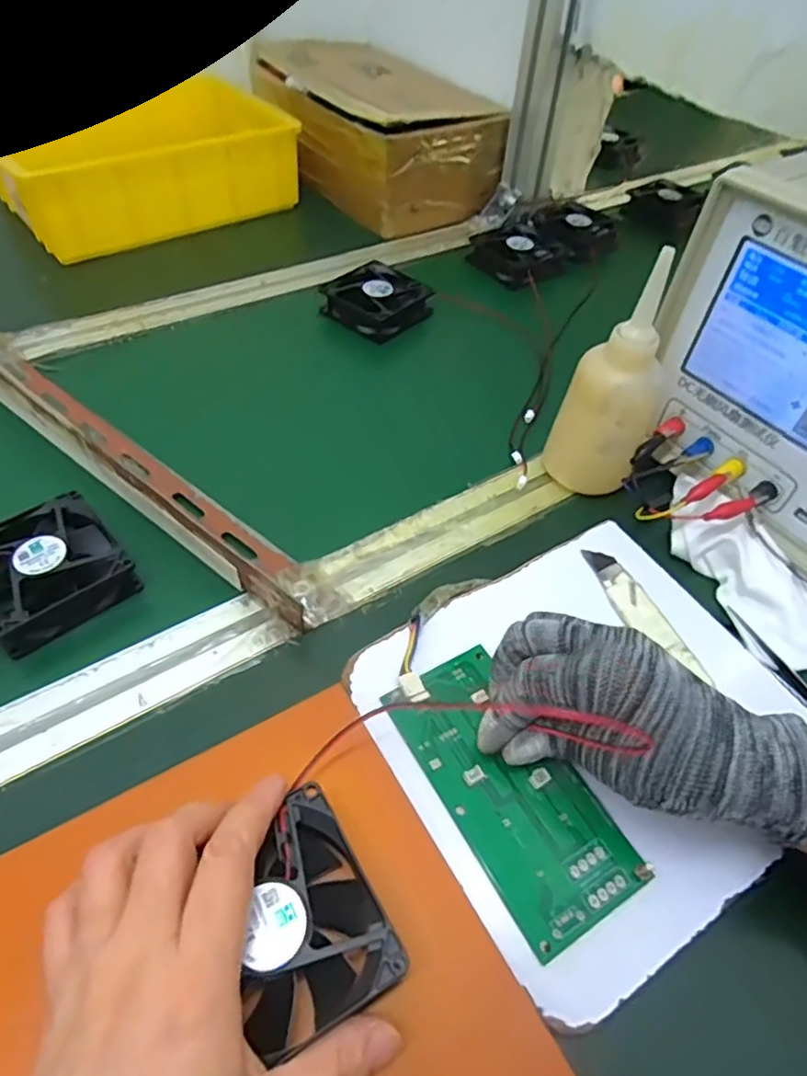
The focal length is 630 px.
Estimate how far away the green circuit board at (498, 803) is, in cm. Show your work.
Opposite edges: (422, 676), (603, 919)
Actual size: about 14.6 cm
Apparent size = sqrt((603 - 422)^2 + (919 - 676)^2) = 303 px
Depth = focal length * actual size / apparent size = 630 * 14.6 / 303 = 30.4 cm
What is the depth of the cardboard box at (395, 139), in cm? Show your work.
Opposite edges: (251, 65), (499, 183)
Actual size: about 32.4 cm
Apparent size = sqrt((499 - 251)^2 + (183 - 65)^2) = 275 px
Depth = focal length * actual size / apparent size = 630 * 32.4 / 275 = 74.2 cm
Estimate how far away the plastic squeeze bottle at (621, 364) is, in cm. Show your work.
Opposite edges: (673, 246), (572, 493)
Actual size: about 17.7 cm
Apparent size = sqrt((673 - 572)^2 + (493 - 246)^2) = 267 px
Depth = focal length * actual size / apparent size = 630 * 17.7 / 267 = 41.8 cm
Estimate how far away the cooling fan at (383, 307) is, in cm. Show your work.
Opposite edges: (319, 288), (431, 313)
Actual size: about 10.9 cm
Apparent size = sqrt((431 - 319)^2 + (313 - 288)^2) = 115 px
Depth = focal length * actual size / apparent size = 630 * 10.9 / 115 = 59.7 cm
